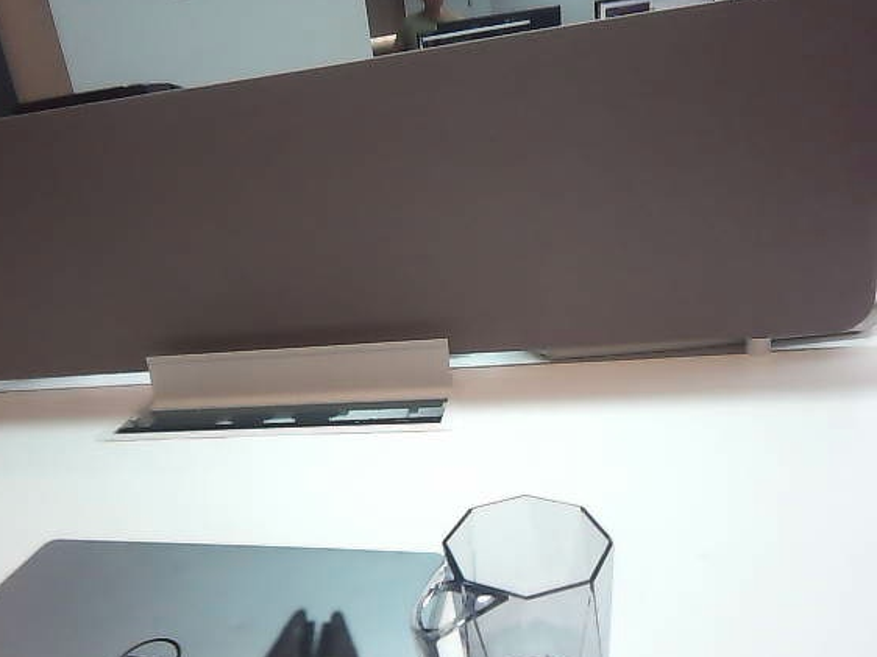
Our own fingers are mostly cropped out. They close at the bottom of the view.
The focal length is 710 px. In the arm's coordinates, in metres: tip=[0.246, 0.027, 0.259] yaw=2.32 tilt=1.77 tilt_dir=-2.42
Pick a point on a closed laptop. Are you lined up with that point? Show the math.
Closed laptop: at (159, 632)
Where the gripper would land if lowered vertically: below the image
Error right in the image ≈ -0.167 m
Error up in the image ≈ 0.281 m
Image right, in the arm's axes = (cos(yaw), sin(yaw)) = (cos(2.32), sin(2.32)) = (-0.681, 0.732)
Image up, in the arm's axes = (-sin(yaw), cos(yaw)) = (-0.732, -0.681)
Move = error right * image right + error up * image up = -0.167 * (-0.681, 0.732) + 0.281 * (-0.732, -0.681) = (-0.092, -0.314) m
Goal = tip + move = (0.246, 0.027) + (-0.092, -0.314) = (0.154, -0.287) m
Length of the move = sqrt((-0.092)^2 + (-0.314)^2) = 0.327 m
Lined up (within 0.02 m)? 0.327 >= 0.02, so no
